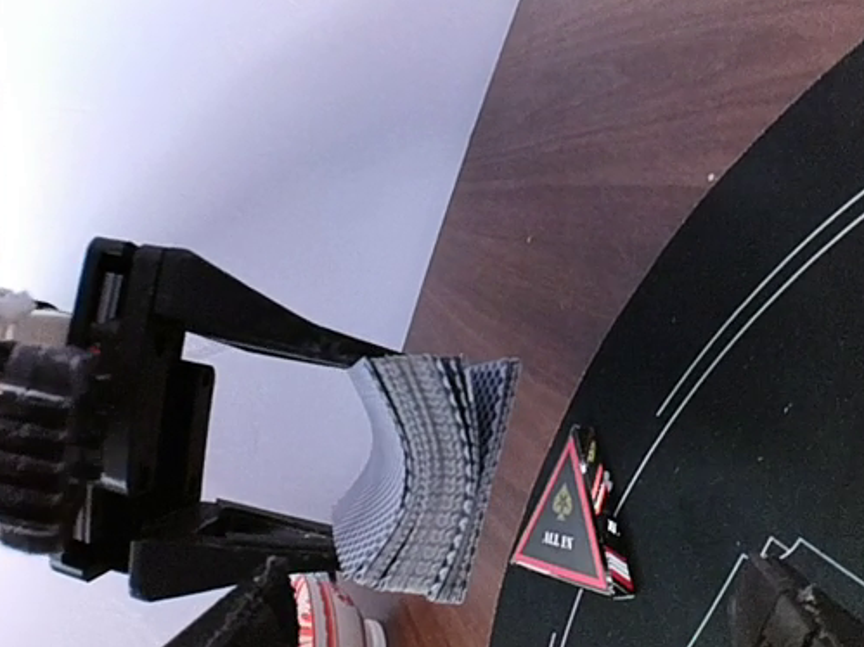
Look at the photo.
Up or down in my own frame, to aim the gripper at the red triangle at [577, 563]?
down
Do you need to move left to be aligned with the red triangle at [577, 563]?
no
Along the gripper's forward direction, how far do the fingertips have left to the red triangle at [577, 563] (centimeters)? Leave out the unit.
7.3
